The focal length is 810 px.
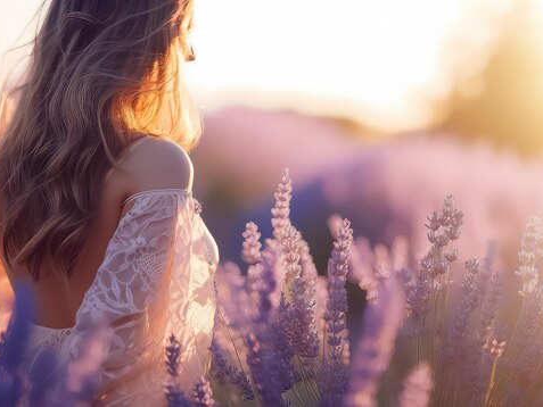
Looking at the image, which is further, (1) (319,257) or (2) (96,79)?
(1) (319,257)

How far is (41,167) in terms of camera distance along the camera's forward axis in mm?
1882

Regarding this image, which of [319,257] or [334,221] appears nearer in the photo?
[334,221]

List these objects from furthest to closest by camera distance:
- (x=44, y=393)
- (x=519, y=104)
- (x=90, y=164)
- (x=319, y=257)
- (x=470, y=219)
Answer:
(x=519, y=104), (x=319, y=257), (x=470, y=219), (x=90, y=164), (x=44, y=393)

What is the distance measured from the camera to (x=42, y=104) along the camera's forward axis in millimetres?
1964

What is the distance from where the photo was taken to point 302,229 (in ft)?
12.3

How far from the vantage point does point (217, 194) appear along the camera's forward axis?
13.6 feet

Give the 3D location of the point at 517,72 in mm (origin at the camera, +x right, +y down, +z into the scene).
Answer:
(2692, -1439, 8826)

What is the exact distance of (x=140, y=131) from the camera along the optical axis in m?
1.82

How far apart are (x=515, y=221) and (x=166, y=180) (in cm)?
191

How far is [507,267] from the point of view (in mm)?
2814

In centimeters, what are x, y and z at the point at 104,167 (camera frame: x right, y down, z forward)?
(-37, -8, 176)

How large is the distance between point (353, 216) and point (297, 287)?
2365mm

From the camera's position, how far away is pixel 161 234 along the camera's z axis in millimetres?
1572

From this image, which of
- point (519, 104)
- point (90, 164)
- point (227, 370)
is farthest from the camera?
point (519, 104)

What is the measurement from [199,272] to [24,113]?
24.8 inches

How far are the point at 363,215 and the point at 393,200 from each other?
179mm

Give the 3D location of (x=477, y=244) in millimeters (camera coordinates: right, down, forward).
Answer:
(498, 100, 1950)

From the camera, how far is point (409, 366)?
165 centimetres

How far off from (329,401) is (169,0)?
110 centimetres

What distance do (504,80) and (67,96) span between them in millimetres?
7826

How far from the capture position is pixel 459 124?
665 cm

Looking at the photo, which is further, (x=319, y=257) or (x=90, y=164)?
(x=319, y=257)
